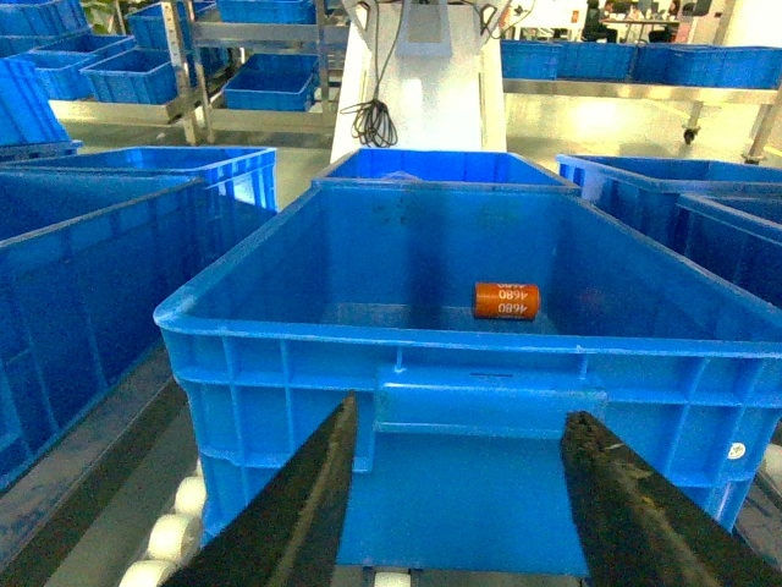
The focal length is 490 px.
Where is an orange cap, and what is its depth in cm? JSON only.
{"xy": [506, 299], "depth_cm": 59.9}
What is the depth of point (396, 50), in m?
1.279
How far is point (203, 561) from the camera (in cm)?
6.3
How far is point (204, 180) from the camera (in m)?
0.653
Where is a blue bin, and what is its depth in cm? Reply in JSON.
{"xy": [403, 355], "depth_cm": 22.1}
